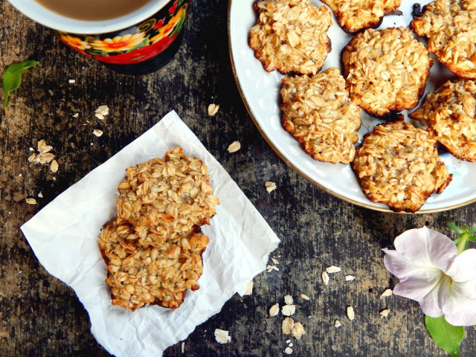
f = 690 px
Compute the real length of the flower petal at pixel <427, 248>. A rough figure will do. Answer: It comes to about 0.04 m.
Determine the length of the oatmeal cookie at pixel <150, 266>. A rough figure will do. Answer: 0.06 m end to end.
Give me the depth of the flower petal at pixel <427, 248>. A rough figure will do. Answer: Maybe 0.44 m.
